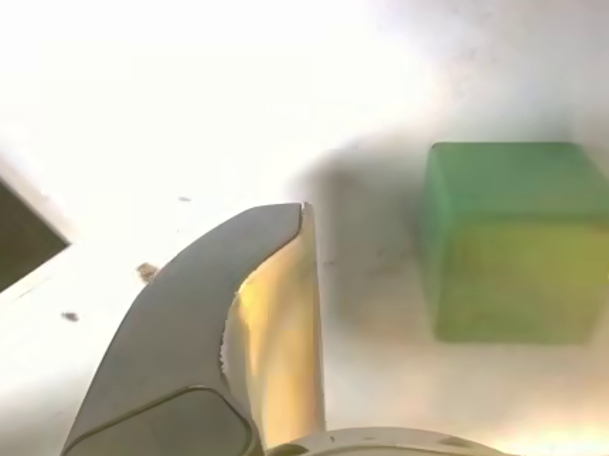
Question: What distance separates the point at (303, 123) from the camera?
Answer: ~6.0in

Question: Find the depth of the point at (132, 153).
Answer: ~6.4in

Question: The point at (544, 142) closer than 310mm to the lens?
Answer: yes

